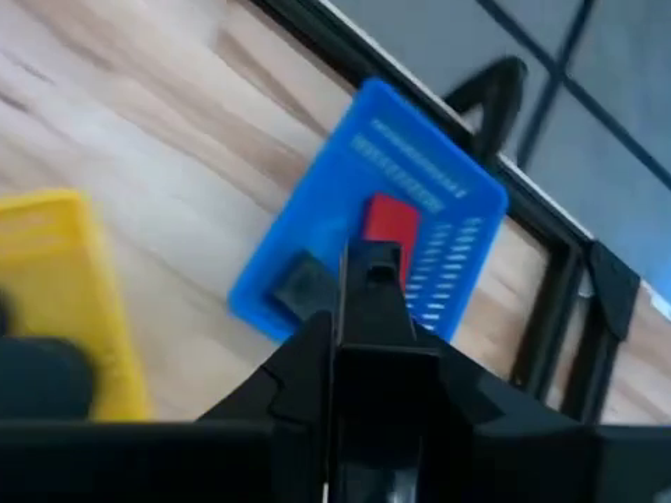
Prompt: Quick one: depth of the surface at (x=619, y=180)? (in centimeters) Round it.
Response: 189

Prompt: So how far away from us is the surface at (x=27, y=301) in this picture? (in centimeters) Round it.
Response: 21

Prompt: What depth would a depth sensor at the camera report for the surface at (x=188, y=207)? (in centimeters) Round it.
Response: 26

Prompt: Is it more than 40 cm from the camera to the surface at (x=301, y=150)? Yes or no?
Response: no

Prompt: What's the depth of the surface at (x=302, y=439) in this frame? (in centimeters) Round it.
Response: 5

